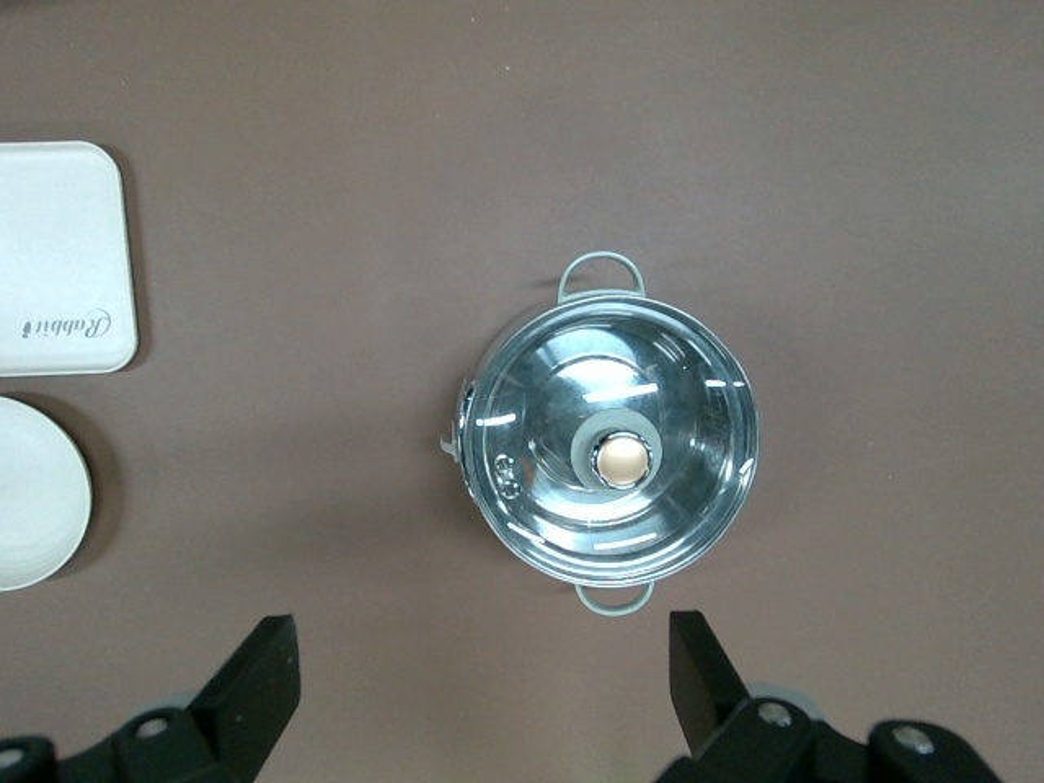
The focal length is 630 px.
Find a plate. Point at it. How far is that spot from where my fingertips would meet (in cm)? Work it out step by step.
Where the fingertips would meet: pixel (484, 624), depth ≈ 16.4 cm
Plate: pixel (44, 480), depth ≈ 62.2 cm
Forward = object depth - fingertip depth = 62.2 - 16.4 = 45.8 cm
Right of the fingertips ≈ -46.8 cm
Down from the fingertips ≈ 2.6 cm
Total distance = √(forward² + right² + down²) = √(45.8² + (-46.8)² + 2.6²) = 65.5 cm
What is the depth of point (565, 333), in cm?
58.4
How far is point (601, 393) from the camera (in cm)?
61.3
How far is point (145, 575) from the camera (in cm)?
64.4
